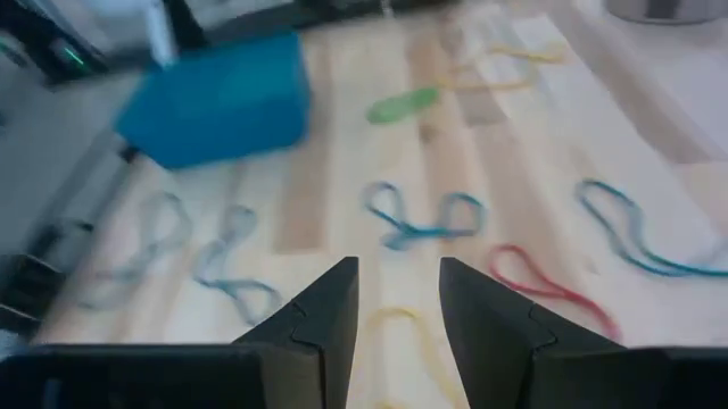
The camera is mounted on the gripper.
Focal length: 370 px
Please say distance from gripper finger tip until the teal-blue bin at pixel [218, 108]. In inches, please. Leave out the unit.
11.5
